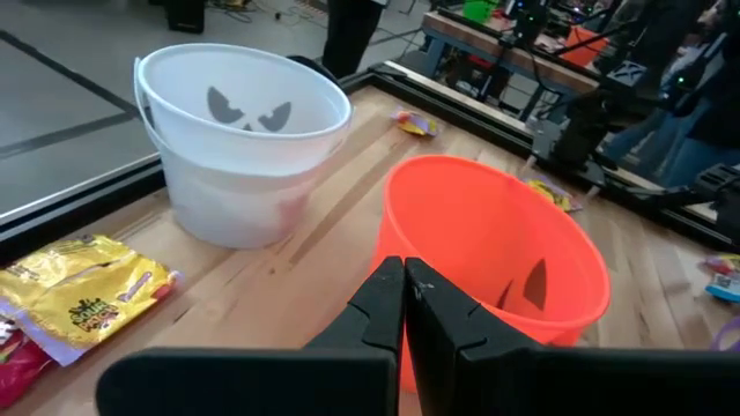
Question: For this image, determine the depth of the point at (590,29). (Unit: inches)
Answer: about 64.5 inches

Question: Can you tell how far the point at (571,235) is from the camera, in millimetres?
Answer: about 255 millimetres

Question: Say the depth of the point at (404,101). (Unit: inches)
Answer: about 26.1 inches

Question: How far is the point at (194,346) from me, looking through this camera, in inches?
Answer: about 9.2 inches

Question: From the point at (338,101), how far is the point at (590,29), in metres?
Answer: about 1.804 metres

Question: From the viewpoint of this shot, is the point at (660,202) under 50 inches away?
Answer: yes

